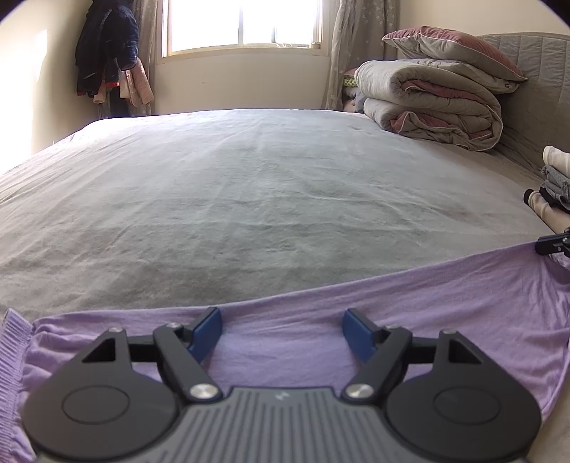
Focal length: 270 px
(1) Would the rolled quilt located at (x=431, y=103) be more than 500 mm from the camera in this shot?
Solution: Yes.
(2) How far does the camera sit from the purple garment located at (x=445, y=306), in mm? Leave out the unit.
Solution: 163
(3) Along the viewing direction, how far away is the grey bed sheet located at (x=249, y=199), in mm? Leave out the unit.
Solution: 291
